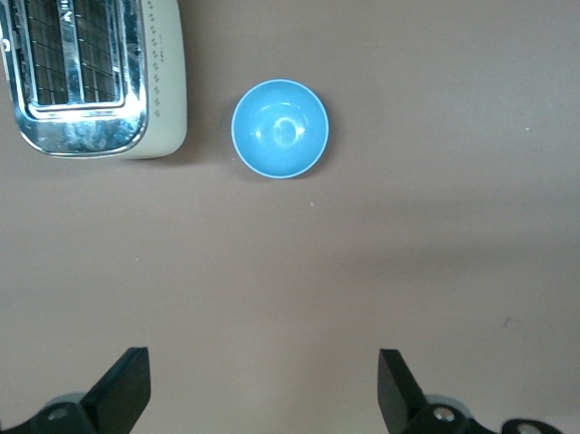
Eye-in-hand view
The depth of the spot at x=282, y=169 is fifty-seven centimetres.
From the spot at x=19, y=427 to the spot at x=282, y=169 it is forty-nine centimetres.
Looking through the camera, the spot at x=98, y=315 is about sixty-five centimetres away.
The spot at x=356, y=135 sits sixty centimetres from the camera.
